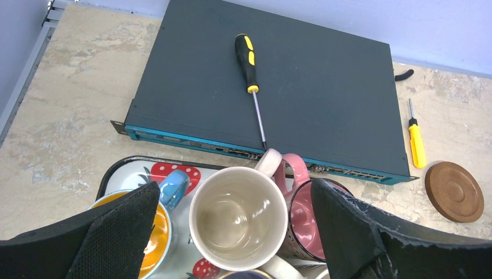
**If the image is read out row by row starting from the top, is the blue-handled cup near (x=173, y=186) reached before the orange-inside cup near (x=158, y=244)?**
yes

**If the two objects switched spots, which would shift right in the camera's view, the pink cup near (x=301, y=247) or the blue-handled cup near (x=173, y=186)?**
the blue-handled cup

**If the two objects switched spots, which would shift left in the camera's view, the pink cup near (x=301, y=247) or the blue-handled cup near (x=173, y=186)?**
the pink cup

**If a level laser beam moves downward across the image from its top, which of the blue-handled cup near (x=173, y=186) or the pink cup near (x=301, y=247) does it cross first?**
the blue-handled cup

